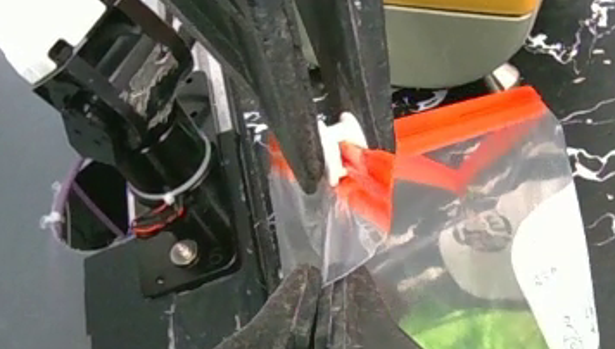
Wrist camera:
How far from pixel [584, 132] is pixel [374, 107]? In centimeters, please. Close to 35.2 cm.
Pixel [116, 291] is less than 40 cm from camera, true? No
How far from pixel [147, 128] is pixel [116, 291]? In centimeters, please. ~12.3 cm
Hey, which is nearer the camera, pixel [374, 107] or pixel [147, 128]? Going with pixel [374, 107].
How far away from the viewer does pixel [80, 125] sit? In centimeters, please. Depth: 45.9 cm.
